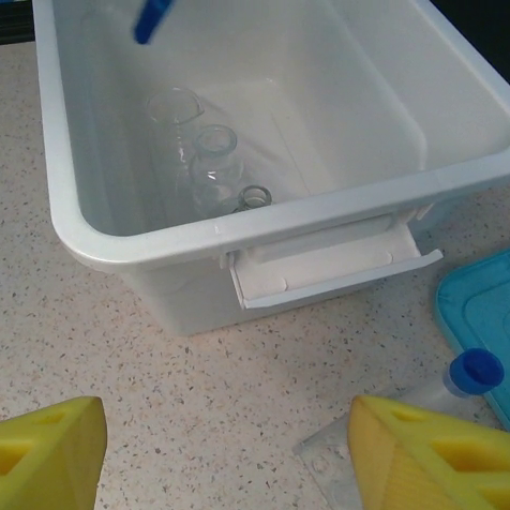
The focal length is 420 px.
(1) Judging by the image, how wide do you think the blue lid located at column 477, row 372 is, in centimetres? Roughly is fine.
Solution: around 2 cm
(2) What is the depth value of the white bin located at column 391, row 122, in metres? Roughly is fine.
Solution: around 0.29 m
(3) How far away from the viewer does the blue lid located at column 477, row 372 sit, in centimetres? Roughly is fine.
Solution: around 15 cm
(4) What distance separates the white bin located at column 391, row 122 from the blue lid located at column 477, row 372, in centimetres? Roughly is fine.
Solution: around 20 cm
